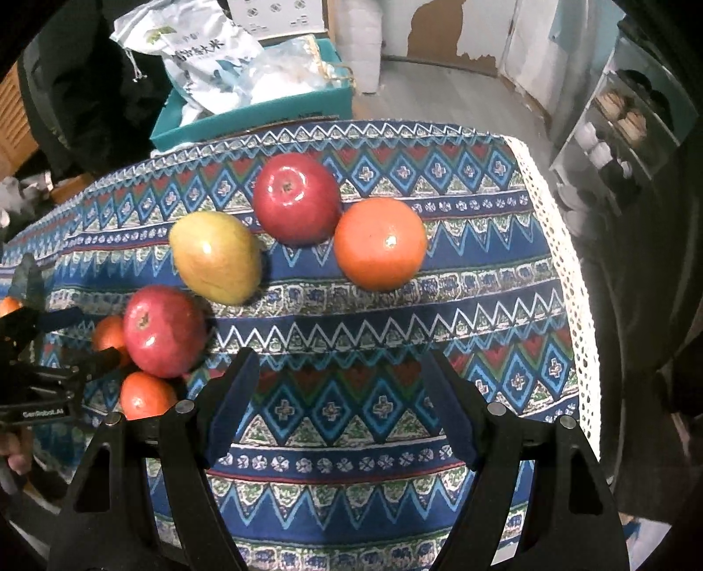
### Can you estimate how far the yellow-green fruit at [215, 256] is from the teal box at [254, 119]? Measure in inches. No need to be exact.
12

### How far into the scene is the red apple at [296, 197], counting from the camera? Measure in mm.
182

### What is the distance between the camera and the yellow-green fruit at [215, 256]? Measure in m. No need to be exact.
0.16

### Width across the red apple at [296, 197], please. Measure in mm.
67

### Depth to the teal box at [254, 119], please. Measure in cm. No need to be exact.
35

